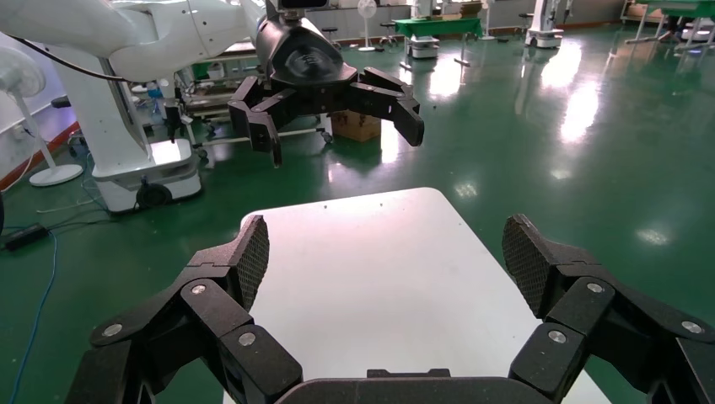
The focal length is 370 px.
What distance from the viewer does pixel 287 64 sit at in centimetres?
32.2
